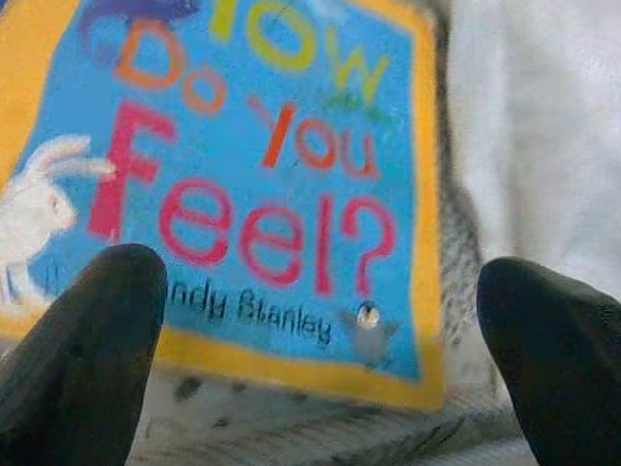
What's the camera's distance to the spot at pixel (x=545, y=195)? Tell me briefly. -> From where the picture was taken, the spot at pixel (x=545, y=195) is about 189mm away.
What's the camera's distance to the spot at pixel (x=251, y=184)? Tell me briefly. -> From where the picture was taken, the spot at pixel (x=251, y=184) is about 164mm away.
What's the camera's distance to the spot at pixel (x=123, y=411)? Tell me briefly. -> From where the picture was taken, the spot at pixel (x=123, y=411) is about 78mm away.
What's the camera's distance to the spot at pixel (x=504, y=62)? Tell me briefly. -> From where the picture was taken, the spot at pixel (x=504, y=62) is about 203mm away.
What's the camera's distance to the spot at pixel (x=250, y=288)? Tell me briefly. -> From where the picture was taken, the spot at pixel (x=250, y=288) is about 152mm away.
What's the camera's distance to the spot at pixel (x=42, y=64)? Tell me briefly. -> From where the picture was taken, the spot at pixel (x=42, y=64) is about 144mm away.
